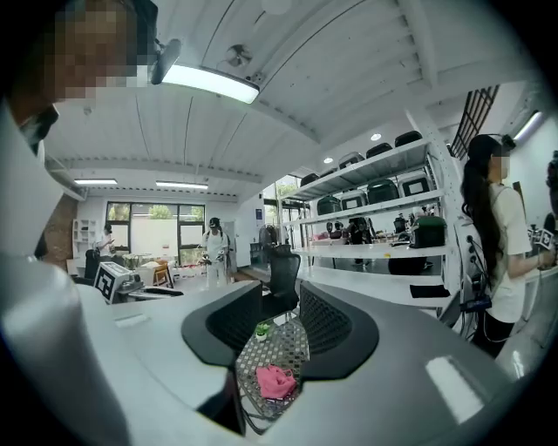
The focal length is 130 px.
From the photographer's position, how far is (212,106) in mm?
1247

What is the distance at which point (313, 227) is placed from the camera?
7516 mm

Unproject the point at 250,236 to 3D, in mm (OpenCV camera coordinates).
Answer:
(-1146, 745, 5004)

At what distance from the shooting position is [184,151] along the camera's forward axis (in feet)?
6.400

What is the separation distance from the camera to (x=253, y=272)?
3.792 metres

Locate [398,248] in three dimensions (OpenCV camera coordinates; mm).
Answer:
(1033, 275, 908)

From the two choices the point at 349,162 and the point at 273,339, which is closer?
the point at 273,339

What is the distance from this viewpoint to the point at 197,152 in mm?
2071

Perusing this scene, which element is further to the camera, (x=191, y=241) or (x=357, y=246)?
(x=191, y=241)

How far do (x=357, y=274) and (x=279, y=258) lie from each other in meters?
1.080

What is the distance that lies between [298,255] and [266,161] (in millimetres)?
2167

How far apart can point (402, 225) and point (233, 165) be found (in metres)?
6.471

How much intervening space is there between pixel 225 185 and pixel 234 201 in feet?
3.672

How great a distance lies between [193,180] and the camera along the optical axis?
10.328 ft

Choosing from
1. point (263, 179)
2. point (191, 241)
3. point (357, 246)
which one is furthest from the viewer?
point (191, 241)

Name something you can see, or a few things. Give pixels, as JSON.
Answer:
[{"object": "table", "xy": [280, 348]}, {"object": "cloth", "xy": [275, 380]}]

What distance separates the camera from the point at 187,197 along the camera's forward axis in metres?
3.888

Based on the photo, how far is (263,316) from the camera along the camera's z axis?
3.850 feet
